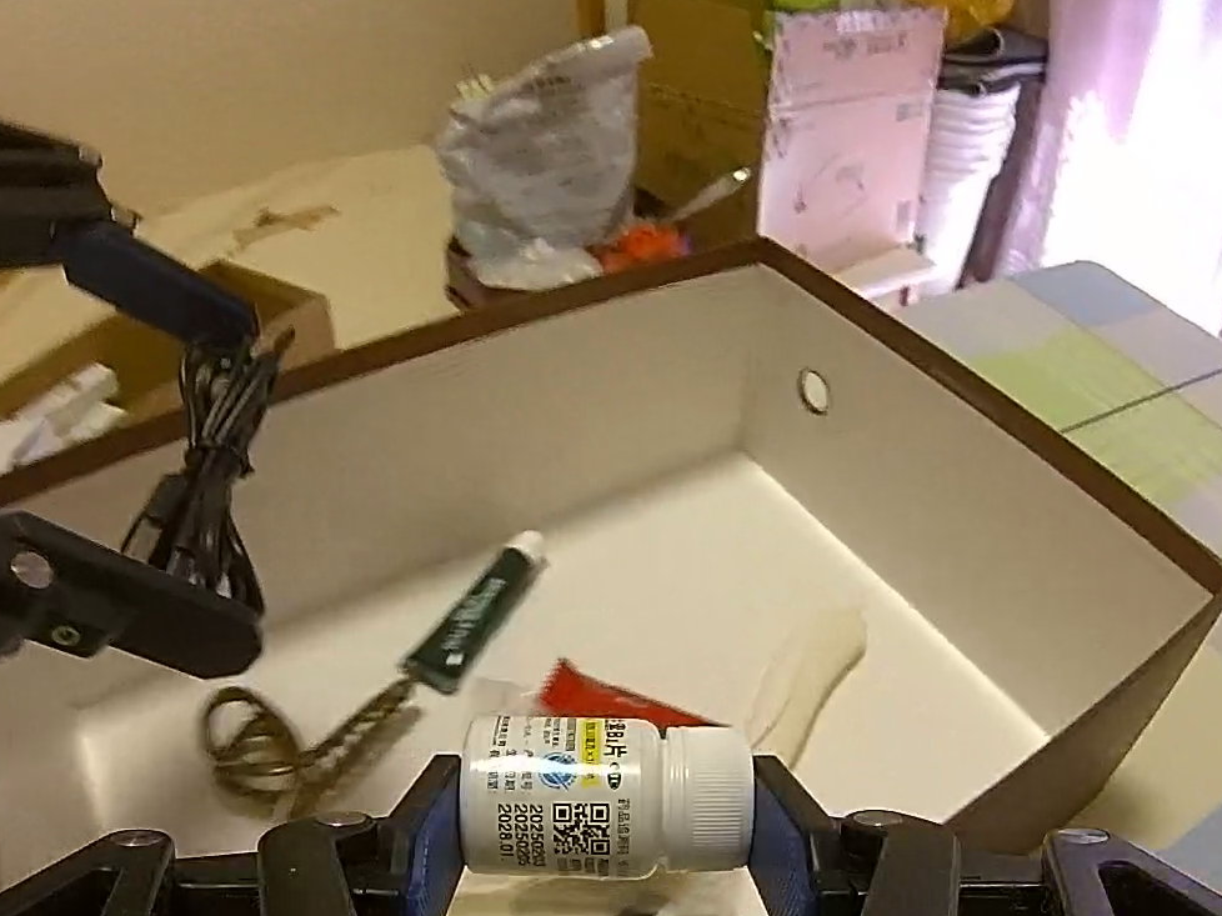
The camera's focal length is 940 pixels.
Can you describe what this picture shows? A gripper holds a small white bottle above a large open box with a dark green tube, a red packet and a few other things inside, in a cluttered room.
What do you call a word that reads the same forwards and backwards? A palindrome
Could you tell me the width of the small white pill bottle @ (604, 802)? The small white pill bottle @ (604, 802) is approximately 22 mm in width.
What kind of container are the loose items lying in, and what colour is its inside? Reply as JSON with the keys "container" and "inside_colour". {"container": "open box", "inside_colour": "white"}
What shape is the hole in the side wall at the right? Round
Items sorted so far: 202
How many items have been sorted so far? 202 items
